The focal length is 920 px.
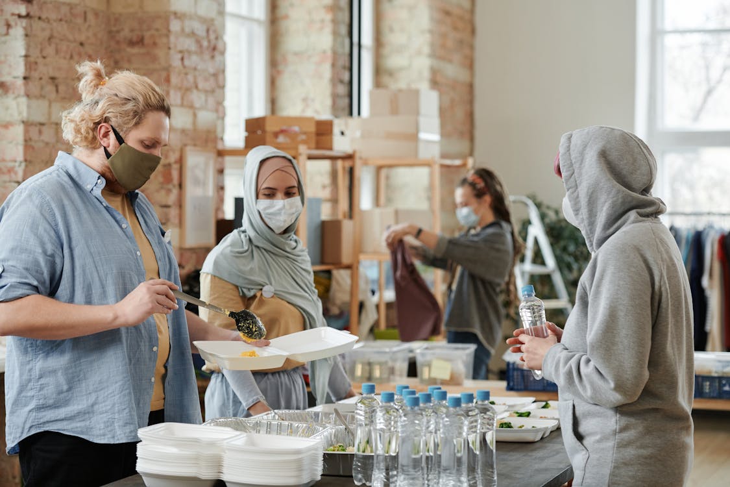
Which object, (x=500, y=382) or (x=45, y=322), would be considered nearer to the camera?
(x=45, y=322)

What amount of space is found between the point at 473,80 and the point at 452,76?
1.40ft

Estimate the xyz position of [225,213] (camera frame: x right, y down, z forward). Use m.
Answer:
(-0.87, -0.19, 5.73)

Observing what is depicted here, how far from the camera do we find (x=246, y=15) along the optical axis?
6141 millimetres

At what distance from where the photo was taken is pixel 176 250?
4773 mm

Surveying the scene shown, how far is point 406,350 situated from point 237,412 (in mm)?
1540

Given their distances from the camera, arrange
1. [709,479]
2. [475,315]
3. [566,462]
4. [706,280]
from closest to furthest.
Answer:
[566,462]
[709,479]
[475,315]
[706,280]

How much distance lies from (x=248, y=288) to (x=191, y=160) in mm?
2254

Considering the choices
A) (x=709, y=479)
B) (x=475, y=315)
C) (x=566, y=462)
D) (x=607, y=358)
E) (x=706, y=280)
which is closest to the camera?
(x=607, y=358)

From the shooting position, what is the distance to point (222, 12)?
5.05m

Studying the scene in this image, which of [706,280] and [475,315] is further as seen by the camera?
[706,280]

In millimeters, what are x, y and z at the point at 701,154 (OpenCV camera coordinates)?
(2695, -709, 7395)

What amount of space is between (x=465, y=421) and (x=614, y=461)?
32cm

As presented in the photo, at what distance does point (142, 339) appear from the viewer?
2.18m

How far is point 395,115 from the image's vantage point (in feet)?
18.9

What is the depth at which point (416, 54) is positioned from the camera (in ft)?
23.2

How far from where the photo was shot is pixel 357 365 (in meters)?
4.02

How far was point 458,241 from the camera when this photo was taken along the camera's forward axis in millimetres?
4570

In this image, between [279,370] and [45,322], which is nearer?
[45,322]

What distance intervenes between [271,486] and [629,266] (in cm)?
83

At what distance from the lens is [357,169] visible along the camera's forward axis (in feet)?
17.9

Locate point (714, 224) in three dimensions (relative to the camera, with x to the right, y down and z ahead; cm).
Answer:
(270, -15, 714)

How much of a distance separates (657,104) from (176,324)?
235 inches
